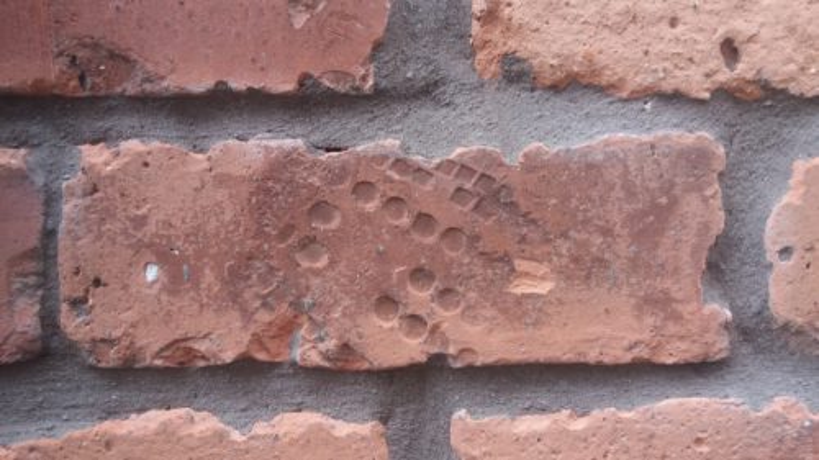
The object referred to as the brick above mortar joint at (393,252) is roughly 205 millimeters long.
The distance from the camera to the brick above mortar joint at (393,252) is 453 millimeters.
